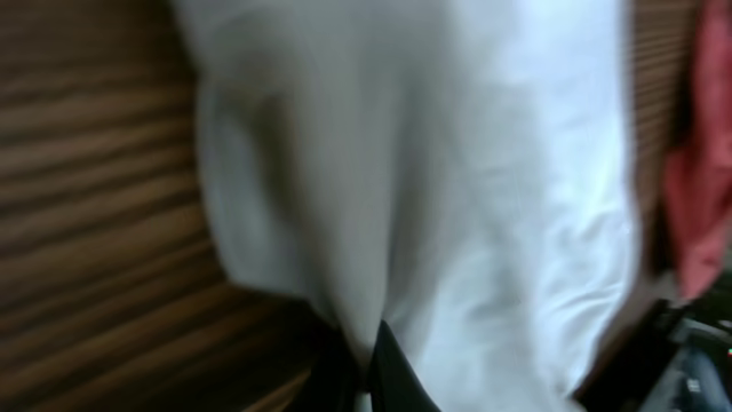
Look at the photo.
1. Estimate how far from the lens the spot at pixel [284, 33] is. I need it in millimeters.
It's about 76 mm away.
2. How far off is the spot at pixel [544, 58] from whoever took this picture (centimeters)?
About 12.9 cm from the camera.
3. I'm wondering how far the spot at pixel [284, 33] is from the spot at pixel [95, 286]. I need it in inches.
Roughly 2.4 in in a straight line.
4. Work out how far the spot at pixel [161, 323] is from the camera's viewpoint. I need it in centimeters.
I'd estimate 7.5 cm.
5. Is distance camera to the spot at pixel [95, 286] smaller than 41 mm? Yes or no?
No
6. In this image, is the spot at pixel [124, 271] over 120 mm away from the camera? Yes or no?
No
